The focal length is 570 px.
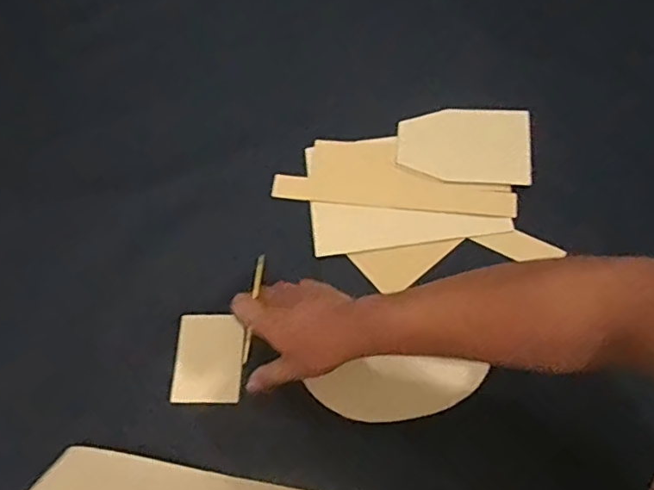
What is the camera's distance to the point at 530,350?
0.38 metres

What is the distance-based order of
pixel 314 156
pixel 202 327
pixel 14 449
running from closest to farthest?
pixel 202 327 < pixel 314 156 < pixel 14 449

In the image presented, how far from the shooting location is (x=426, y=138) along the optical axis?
68.9 centimetres

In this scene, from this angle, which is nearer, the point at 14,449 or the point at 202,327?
the point at 202,327

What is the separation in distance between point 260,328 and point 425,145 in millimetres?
309

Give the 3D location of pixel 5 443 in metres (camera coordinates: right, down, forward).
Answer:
(-0.427, 0.265, 0.785)

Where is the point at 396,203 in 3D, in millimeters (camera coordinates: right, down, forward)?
(83, -49, 669)

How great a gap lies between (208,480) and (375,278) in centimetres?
27.0

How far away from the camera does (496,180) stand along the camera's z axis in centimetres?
66.1

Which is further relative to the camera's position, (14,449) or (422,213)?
(14,449)

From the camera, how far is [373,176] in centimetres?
67.8

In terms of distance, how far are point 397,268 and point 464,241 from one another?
0.272 ft

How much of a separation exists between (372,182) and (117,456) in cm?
39.0

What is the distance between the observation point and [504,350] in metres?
0.40

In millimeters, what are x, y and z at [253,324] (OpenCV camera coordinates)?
(-68, 74, 538)

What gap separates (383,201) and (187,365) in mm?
286

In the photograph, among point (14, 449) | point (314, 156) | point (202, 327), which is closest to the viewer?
point (202, 327)

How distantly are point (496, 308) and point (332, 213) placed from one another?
317 mm

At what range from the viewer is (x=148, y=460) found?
0.52 meters

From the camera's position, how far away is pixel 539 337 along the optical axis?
356 mm

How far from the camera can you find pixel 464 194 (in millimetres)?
661

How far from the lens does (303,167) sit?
2.294 feet
